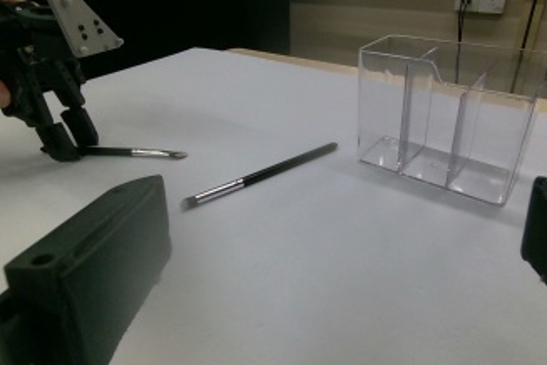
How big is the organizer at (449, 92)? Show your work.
True size ~ 12.8 cm
Edges: (358, 77), (529, 130)
Size in the image = sqrt((529 - 358)**2 + (130 - 77)**2) = 179 px
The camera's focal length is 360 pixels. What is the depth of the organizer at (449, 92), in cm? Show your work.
Depth = focal length * true size / size in the image = 360 * 12.8 / 179 = 25.7 cm
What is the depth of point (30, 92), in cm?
30.5
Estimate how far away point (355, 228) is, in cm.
25.7
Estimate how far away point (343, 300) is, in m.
0.207
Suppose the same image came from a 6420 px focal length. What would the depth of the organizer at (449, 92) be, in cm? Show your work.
Depth = focal length * true size / size in the image = 6420 * 12.8 / 179 = 459.1 cm
